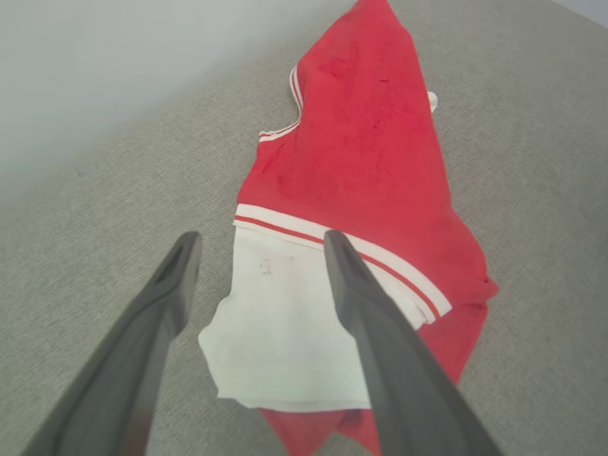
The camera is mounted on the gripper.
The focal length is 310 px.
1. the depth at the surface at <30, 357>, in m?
Approx. 0.188 m
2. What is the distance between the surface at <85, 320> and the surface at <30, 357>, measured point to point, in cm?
Approx. 4.1 cm
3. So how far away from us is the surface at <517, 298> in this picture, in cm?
Approx. 23.0 cm
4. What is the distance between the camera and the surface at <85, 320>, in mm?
Approx. 200 mm
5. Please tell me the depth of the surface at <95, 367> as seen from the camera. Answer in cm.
Approx. 5.8 cm
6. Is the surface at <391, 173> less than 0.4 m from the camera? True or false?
True
